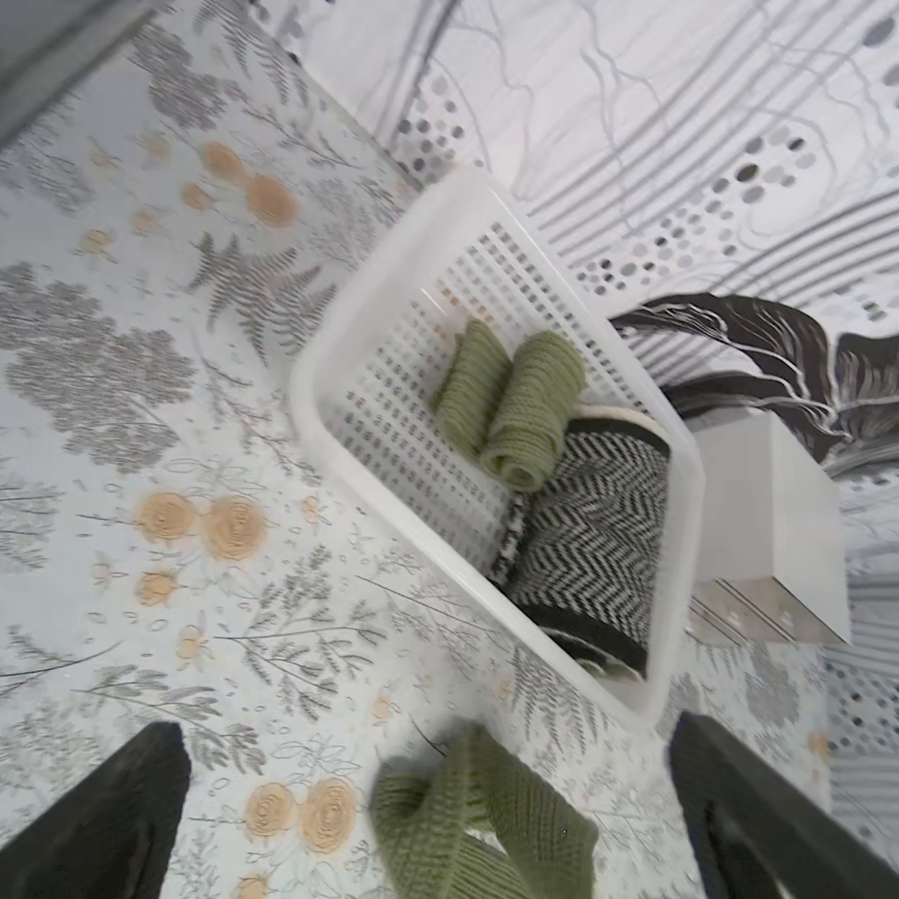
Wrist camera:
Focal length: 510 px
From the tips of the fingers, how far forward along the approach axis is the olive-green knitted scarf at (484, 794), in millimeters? 156 mm
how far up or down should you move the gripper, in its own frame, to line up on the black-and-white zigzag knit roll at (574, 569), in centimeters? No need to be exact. Down by 16 cm
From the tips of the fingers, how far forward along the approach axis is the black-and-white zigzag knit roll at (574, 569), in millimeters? 238 mm
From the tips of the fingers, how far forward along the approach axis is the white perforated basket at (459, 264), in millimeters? 394 mm
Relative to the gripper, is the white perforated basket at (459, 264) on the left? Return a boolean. False
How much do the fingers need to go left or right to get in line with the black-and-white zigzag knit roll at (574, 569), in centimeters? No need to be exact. Right by 11 cm
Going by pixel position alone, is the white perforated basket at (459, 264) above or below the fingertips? Above
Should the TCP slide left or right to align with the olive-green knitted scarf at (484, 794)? Right
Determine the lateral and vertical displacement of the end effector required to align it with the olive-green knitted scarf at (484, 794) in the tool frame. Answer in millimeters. Right by 45 mm, down by 277 mm
